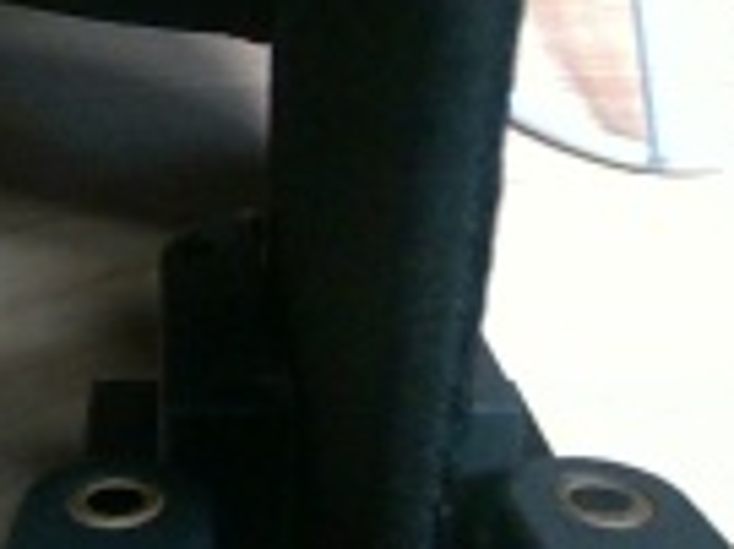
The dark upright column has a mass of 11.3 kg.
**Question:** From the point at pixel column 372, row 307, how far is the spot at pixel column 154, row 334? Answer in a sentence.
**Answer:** Measured point to point, the point at pixel column 372, row 307 and the spot at pixel column 154, row 334 are 4.6 inches apart.

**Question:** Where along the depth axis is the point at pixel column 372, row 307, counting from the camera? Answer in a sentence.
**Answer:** The camera is separated from the point at pixel column 372, row 307 by 2.7 inches.

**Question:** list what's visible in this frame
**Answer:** A thick dark upright column, dark hardware with two metal-ringed holes, and part of a curved-edged item with a pinkish-orange patch and a blue line.

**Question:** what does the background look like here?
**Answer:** It's a pale background, washed out to near white on the right and dimmer, brownish-grey on the left.

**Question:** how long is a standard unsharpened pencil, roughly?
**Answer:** About 19 cm

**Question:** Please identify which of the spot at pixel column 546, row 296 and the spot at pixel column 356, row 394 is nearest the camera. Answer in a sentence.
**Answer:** Weighing the spot at pixel column 546, row 296 against the spot at pixel column 356, row 394 for camera distance, the nearer is the spot at pixel column 356, row 394.

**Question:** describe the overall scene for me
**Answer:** A blurry close-up is dominated by a thick dark column running from top to bottom, with dark hardware around its base. The right side is overexposed, with a partly visible curved edge and a pinkish-orange patch in the upper corner. The left side is dim and shadowed.

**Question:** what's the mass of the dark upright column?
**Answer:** The dark upright column has a mass of 11.3 kg.

